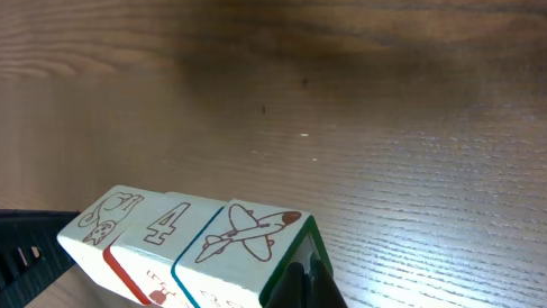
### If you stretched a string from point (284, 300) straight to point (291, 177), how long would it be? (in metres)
0.175 m

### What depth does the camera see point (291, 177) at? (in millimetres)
247 mm

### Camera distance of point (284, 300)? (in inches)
2.9 in

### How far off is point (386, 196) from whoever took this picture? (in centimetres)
20.9 cm

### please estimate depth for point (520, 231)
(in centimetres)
17.0 cm

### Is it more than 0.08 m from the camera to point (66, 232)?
yes

